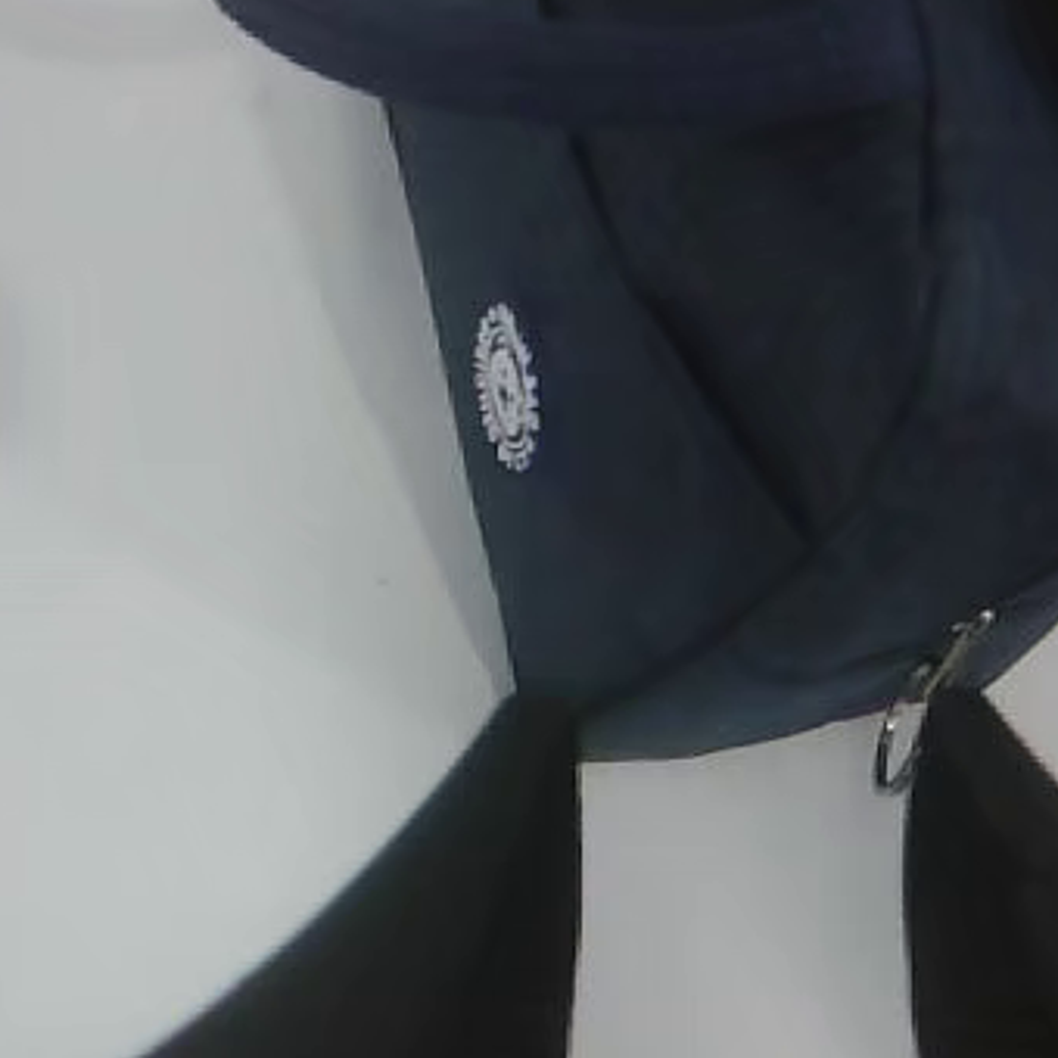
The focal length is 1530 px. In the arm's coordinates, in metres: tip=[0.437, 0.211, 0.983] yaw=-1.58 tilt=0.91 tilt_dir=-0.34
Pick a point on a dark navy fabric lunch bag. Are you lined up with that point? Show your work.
Dark navy fabric lunch bag: pixel (844, 231)
Going straight down, the gripper lands at: (290, 1037)
Gap right in the picture: about 0.037 m
Gap up in the picture: about 0.094 m
Picture right, in the arm's axes = (cos(yaw), sin(yaw)) = (cos(-1.58), sin(-1.58)) = (-0.009, -1.000)
Picture up, in the arm's axes = (-sin(yaw), cos(yaw)) = (1.000, -0.009)
Move = gap right * picture right + gap up * picture up = 0.037 * (-0.009, -1.000) + 0.094 * (1.000, -0.009) = (0.094, -0.038) m
Target = tip + move = (0.437, 0.211) + (0.094, -0.038) = (0.531, 0.173) m
Distance to move = sqrt(0.094^2 + (-0.038)^2) = 0.101 m
Lined up (within 0.02 m)? 0.101 >= 0.02, so no
